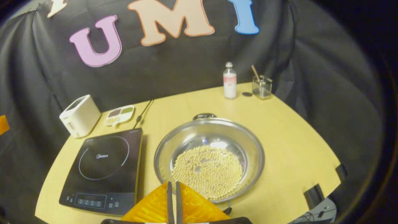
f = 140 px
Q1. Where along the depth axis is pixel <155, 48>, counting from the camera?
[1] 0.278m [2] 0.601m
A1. [2]

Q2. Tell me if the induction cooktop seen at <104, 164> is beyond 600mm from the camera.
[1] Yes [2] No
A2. [2]

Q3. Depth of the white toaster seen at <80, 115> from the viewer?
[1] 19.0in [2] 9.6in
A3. [1]

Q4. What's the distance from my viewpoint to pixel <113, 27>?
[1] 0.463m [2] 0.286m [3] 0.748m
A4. [1]

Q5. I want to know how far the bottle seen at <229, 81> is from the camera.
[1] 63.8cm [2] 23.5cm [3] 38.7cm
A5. [1]

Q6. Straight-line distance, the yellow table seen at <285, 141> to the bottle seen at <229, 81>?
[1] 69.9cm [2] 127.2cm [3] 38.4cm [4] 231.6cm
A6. [3]

